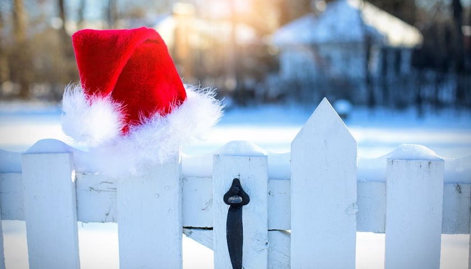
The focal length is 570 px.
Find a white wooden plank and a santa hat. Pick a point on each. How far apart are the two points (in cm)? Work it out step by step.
White wooden plank: pixel (371, 207), depth ≈ 98.2 cm
Santa hat: pixel (132, 100), depth ≈ 101.5 cm
Offset across the image ≈ 45.7 cm
Depth offset = 101.5 - 98.2 = 3.3 cm
Straight-line distance = √(offset across the image² + depth offset²) = √(45.7² + 3.3²) = 45.8 cm
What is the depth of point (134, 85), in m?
1.01
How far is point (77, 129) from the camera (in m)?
0.98
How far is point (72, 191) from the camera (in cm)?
103.7
